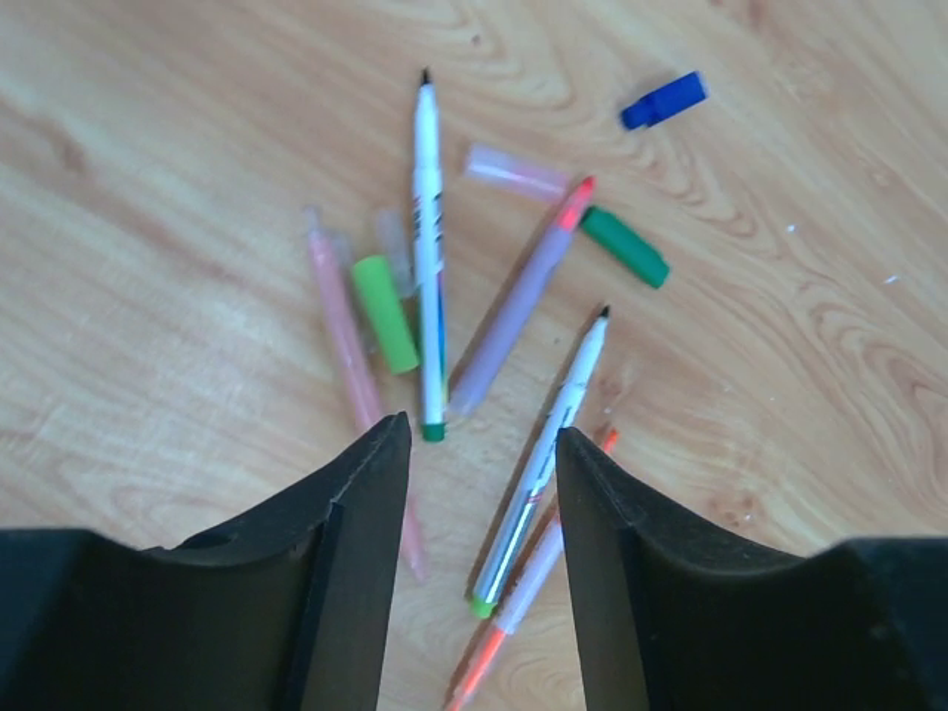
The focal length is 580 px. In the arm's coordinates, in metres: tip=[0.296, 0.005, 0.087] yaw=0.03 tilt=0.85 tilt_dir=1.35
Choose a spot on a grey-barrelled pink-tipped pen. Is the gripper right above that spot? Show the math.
Grey-barrelled pink-tipped pen: at (501, 336)
Spot straight below the gripper: (434, 400)
Error right in the picture ≈ 0.026 m
Error up in the picture ≈ 0.023 m
Picture right, in the arm's axes = (cos(yaw), sin(yaw)) = (cos(0.03), sin(0.03)) = (1.000, 0.030)
Picture up, in the arm's axes = (-sin(yaw), cos(yaw)) = (-0.030, 1.000)
Move = error right * picture right + error up * picture up = 0.026 * (1.000, 0.030) + 0.023 * (-0.030, 1.000) = (0.025, 0.024) m
New position = tip + move = (0.296, 0.005) + (0.025, 0.024) = (0.321, 0.029) m
Length of the move = sqrt(0.025^2 + 0.024^2) = 0.035 m
Lined up (within 0.02 m)? 0.035 >= 0.02, so no
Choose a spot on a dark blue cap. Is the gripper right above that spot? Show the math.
Dark blue cap: at (679, 95)
Spot straight below the gripper: (434, 400)
Error right in the picture ≈ 0.094 m
Error up in the picture ≈ 0.119 m
Picture right, in the arm's axes = (cos(yaw), sin(yaw)) = (cos(0.03), sin(0.03)) = (1.000, 0.030)
Picture up, in the arm's axes = (-sin(yaw), cos(yaw)) = (-0.030, 1.000)
Move = error right * picture right + error up * picture up = 0.094 * (1.000, 0.030) + 0.119 * (-0.030, 1.000) = (0.090, 0.122) m
New position = tip + move = (0.296, 0.005) + (0.090, 0.122) = (0.386, 0.127) m
Length of the move = sqrt(0.090^2 + 0.122^2) = 0.152 m
Lined up (within 0.02 m)? 0.152 >= 0.02, so no
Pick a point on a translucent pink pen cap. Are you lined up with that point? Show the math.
Translucent pink pen cap: at (508, 171)
Spot straight below the gripper: (434, 400)
Error right in the picture ≈ 0.028 m
Error up in the picture ≈ 0.087 m
Picture right, in the arm's axes = (cos(yaw), sin(yaw)) = (cos(0.03), sin(0.03)) = (1.000, 0.030)
Picture up, in the arm's axes = (-sin(yaw), cos(yaw)) = (-0.030, 1.000)
Move = error right * picture right + error up * picture up = 0.028 * (1.000, 0.030) + 0.087 * (-0.030, 1.000) = (0.025, 0.088) m
New position = tip + move = (0.296, 0.005) + (0.025, 0.088) = (0.321, 0.093) m
Length of the move = sqrt(0.025^2 + 0.088^2) = 0.091 m
Lined up (within 0.02 m)? 0.091 >= 0.02, so no
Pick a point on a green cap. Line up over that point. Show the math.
Green cap: at (619, 240)
Spot straight below the gripper: (434, 400)
Error right in the picture ≈ 0.073 m
Error up in the picture ≈ 0.063 m
Picture right, in the arm's axes = (cos(yaw), sin(yaw)) = (cos(0.03), sin(0.03)) = (1.000, 0.030)
Picture up, in the arm's axes = (-sin(yaw), cos(yaw)) = (-0.030, 1.000)
Move = error right * picture right + error up * picture up = 0.073 * (1.000, 0.030) + 0.063 * (-0.030, 1.000) = (0.071, 0.065) m
New position = tip + move = (0.296, 0.005) + (0.071, 0.065) = (0.367, 0.070) m
Length of the move = sqrt(0.071^2 + 0.065^2) = 0.096 m
Already lined up (within 0.02 m)? 0.096 >= 0.02, so no
